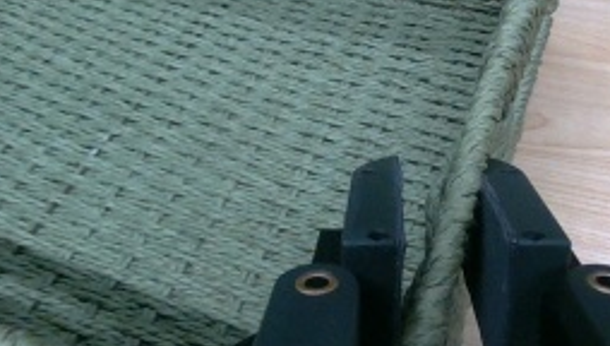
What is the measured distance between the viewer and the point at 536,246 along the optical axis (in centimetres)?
7.0

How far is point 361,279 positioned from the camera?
0.075 meters

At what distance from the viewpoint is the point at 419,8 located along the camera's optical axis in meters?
0.293

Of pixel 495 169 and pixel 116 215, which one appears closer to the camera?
pixel 495 169

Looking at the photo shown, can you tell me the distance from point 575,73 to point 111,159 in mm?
236

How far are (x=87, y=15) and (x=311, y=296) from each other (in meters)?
0.320

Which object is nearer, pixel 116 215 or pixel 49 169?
pixel 116 215

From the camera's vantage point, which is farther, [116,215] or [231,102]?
[231,102]

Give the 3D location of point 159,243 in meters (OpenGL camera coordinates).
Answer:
(-0.060, -0.030, -0.230)

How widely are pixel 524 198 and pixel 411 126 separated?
0.549ft

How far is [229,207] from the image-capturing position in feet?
0.772

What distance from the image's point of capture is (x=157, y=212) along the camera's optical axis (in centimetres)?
24.0

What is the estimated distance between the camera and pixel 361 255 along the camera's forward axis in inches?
2.91

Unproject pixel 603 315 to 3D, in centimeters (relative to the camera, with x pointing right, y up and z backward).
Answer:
(3.6, -1.7, -5.9)

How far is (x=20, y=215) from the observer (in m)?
0.252

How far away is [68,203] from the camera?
9.93 inches

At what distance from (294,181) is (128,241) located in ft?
0.243

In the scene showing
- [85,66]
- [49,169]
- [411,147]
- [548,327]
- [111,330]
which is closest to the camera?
[548,327]

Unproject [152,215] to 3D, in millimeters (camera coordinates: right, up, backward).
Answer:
(-65, -18, -240)

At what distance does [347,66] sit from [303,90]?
1.08 inches

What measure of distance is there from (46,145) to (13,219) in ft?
0.139

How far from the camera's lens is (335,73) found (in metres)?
0.275

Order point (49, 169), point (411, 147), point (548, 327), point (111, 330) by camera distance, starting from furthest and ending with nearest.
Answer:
point (49, 169) > point (411, 147) > point (111, 330) > point (548, 327)
